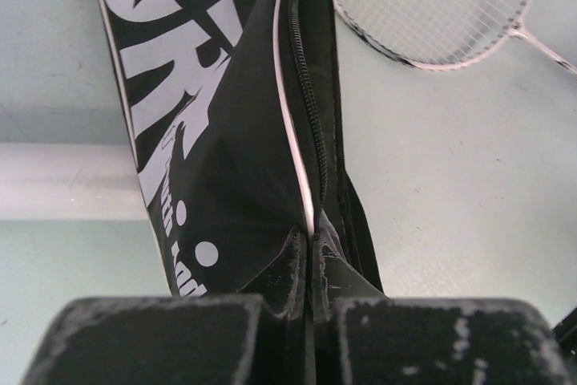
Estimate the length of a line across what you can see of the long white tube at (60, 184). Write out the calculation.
Actual span ≈ 6.4 cm
Edges: (60, 144), (60, 219)
Apparent span = 219 - 144 = 75 px
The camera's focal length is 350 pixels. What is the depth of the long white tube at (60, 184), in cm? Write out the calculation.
Depth = focal length * actual span / apparent span = 350 * 6.4 / 75 = 29.9 cm
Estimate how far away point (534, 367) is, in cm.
3.0
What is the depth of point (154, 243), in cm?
32.9
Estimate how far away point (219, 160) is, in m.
0.167
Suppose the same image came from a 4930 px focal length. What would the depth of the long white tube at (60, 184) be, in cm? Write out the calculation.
Depth = focal length * actual span / apparent span = 4930 * 6.4 / 75 = 420.7 cm
